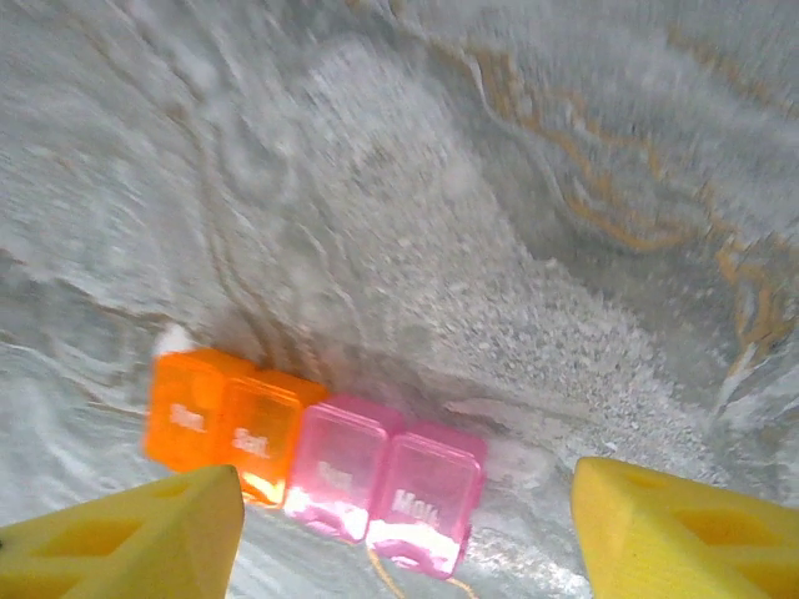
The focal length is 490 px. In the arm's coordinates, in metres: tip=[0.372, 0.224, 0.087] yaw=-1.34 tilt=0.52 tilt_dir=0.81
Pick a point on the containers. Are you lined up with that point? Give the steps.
Containers: at (312, 456)
Where the gripper would land: (469, 405)
Error right in the picture ≈ -0.045 m
Error up in the picture ≈ -0.013 m
Picture right, in the arm's axes = (cos(yaw), sin(yaw)) = (cos(-1.34), sin(-1.34)) = (0.229, -0.973)
Picture up, in the arm's axes = (-sin(yaw), cos(yaw)) = (0.973, 0.229)
Move = error right × picture right + error up × picture up = -0.045 × (0.229, -0.973) + (-0.013) × (0.973, 0.229) = (-0.023, 0.041) m
Goal = tip + move = (0.372, 0.224) + (-0.023, 0.041) = (0.349, 0.265) m
Distance to move = √((-0.023)² + 0.041²) = 0.047 m
Lined up (within 0.02 m)? 0.047 ≥ 0.02, so no
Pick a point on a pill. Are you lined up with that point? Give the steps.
Pill: at (174, 338)
Where the gripper would land: (469, 405)
Error right in the picture ≈ -0.116 m
Error up in the picture ≈ 0.021 m
Picture right, in the arm's axes = (cos(yaw), sin(yaw)) = (cos(-1.34), sin(-1.34)) = (0.229, -0.973)
Picture up, in the arm's axes = (-sin(yaw), cos(yaw)) = (0.973, 0.229)
Move = error right × picture right + error up × picture up = -0.116 × (0.229, -0.973) + 0.021 × (0.973, 0.229) = (-0.006, 0.118) m
Goal = tip + move = (0.372, 0.224) + (-0.006, 0.118) = (0.366, 0.342) m
Distance to move = √((-0.006)² + 0.118²) = 0.118 m
Lined up (within 0.02 m)? 0.118 ≥ 0.02, so no
